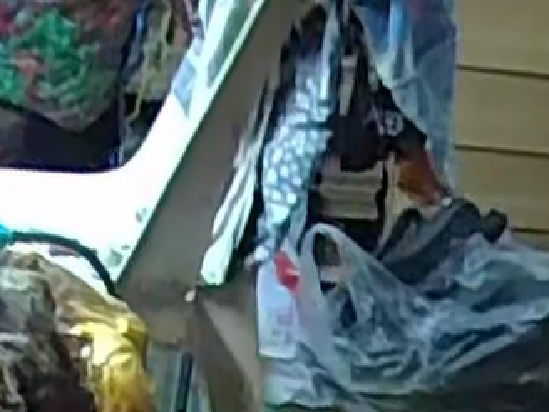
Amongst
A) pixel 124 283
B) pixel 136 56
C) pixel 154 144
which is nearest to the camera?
pixel 124 283

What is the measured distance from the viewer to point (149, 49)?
1780mm

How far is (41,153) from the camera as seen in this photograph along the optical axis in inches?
72.05

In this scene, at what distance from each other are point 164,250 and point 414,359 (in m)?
0.705

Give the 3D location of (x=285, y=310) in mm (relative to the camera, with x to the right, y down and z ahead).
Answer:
(14, 137, 1653)

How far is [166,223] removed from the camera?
930 millimetres

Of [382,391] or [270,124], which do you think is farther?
[382,391]

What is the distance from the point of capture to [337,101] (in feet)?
3.093

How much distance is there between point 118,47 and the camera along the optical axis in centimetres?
176.3

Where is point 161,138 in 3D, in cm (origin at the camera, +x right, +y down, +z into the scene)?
(-10.8, -6.5, 122.1)

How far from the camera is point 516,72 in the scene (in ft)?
5.897

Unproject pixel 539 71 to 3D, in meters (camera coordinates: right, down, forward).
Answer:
(0.377, -0.191, 1.801)

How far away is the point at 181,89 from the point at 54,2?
55.1 centimetres

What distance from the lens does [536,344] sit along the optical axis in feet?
5.293

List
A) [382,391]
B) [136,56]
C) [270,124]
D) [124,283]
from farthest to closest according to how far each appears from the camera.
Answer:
[136,56] > [382,391] > [270,124] > [124,283]

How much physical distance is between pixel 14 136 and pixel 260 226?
0.869 meters

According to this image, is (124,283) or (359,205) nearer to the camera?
(124,283)

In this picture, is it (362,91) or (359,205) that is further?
(359,205)

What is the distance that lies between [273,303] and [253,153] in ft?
2.260

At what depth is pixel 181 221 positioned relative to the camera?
94.7 centimetres

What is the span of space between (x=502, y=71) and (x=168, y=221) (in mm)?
969

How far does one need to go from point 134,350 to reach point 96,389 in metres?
0.024

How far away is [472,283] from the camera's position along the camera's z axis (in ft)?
5.452
